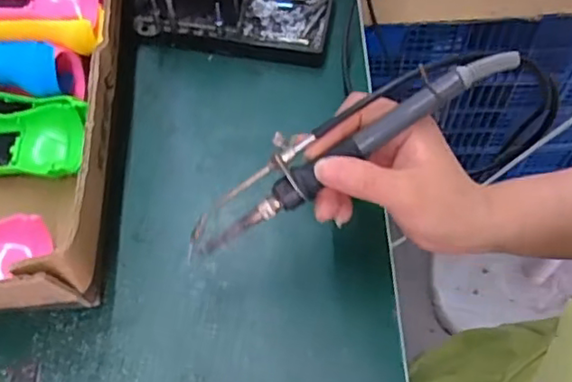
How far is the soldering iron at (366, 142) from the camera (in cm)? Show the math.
Edges: (193, 251), (502, 52)
Real span across the view ≈ 20.5 cm
Span in pixels = √((502 − 193)² + (251 − 52)²) = 368 px
Focal length ≈ 600 px
Distance from the camera = focal length × real span / span in pixels = 600 × 20.5 / 368 = 33.4 cm
